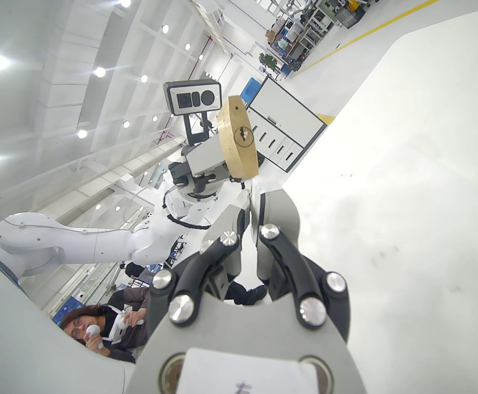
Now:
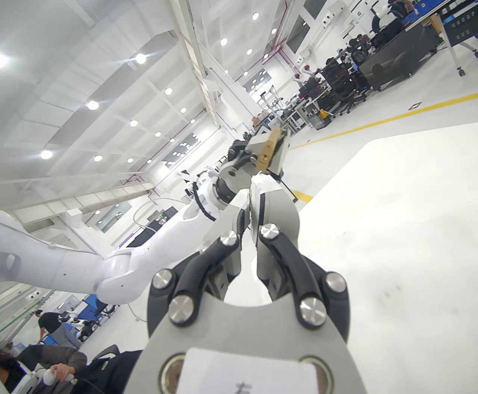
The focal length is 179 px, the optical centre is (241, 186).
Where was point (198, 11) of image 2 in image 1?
out of view
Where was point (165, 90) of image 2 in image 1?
[162, 29]
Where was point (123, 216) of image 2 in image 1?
[167, 172]
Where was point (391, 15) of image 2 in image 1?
out of view
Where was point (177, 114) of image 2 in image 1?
[182, 54]
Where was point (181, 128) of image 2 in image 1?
[192, 69]
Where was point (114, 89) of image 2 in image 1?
[112, 47]
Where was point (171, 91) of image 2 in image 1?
[168, 28]
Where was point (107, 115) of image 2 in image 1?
[117, 78]
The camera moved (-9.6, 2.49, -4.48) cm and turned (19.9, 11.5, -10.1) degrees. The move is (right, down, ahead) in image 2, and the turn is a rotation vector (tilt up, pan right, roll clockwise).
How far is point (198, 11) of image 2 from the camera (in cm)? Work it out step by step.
In image 1: out of view, so can't triangulate
Depth by eye ≈ 307.2 cm
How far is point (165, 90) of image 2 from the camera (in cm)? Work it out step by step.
In image 1: (162, 29)
Lens distortion: too large to triangulate
Depth by eye ≈ 436.3 cm
